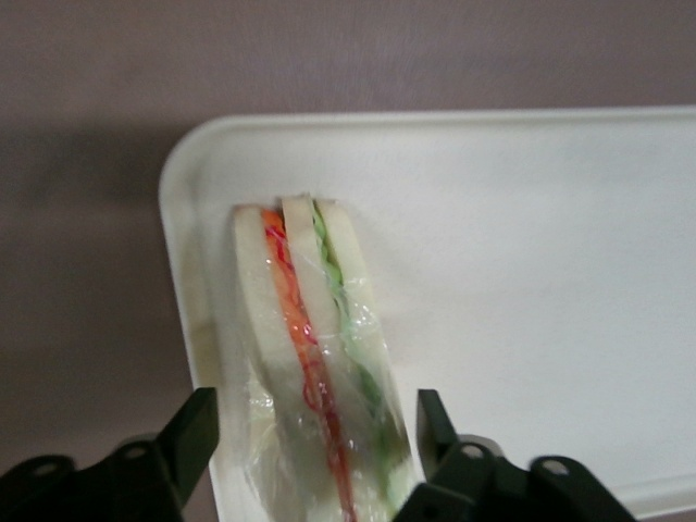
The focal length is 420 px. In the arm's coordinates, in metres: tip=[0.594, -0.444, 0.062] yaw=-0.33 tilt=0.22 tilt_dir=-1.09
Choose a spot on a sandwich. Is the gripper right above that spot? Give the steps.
Sandwich: pixel (315, 326)
Going straight down, the gripper lands at: (319, 401)
Gap right in the image ~ 0.000 m
Gap up in the image ~ 0.030 m
Image right, in the arm's axes = (cos(yaw), sin(yaw)) = (cos(-0.33), sin(-0.33)) = (0.946, -0.324)
Image up, in the arm's axes = (-sin(yaw), cos(yaw)) = (0.324, 0.946)
Move = gap right * image right + gap up * image up = 0.000 * (0.946, -0.324) + 0.030 * (0.324, 0.946) = (0.010, 0.028) m
Target = tip + move = (0.594, -0.444) + (0.010, 0.028) = (0.604, -0.416) m
Distance to move = sqrt(0.010**2 + 0.028**2) = 0.030 m
Lined up (within 0.02 m)? 0.030 >= 0.02, so no
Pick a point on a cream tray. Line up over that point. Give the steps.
Cream tray: pixel (522, 272)
Going straight down, the gripper lands at: (319, 401)
Gap right in the image ~ 0.113 m
Gap up in the image ~ 0.027 m
Image right, in the arm's axes = (cos(yaw), sin(yaw)) = (cos(-0.33), sin(-0.33)) = (0.946, -0.324)
Image up, in the arm's axes = (-sin(yaw), cos(yaw)) = (0.324, 0.946)
Move = gap right * image right + gap up * image up = 0.113 * (0.946, -0.324) + 0.027 * (0.324, 0.946) = (0.116, -0.011) m
Target = tip + move = (0.594, -0.444) + (0.116, -0.011) = (0.710, -0.455) m
Distance to move = sqrt(0.116**2 + (-0.011)**2) = 0.117 m
Lined up before the move (within 0.02 m)? 0.117 >= 0.02, so no
